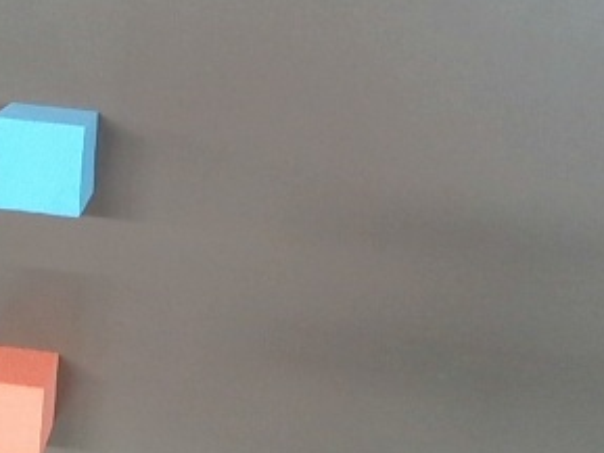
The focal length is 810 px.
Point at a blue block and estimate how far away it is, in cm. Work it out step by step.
Position in the image: (42, 147)
Endpoints: (37, 212), (45, 108)
Apparent size = sqrt((45 - 37)^2 + (212 - 108)^2) = 104 px
Physical size ≈ 6.7 cm
Depth = focal length * physical size / apparent size = 810 * 6.7 / 104 = 52.2 cm
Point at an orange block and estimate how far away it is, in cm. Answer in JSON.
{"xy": [5, 385], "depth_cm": 56.1}
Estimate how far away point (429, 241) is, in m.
0.587
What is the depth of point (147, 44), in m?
0.545
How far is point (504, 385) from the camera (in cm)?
62.1
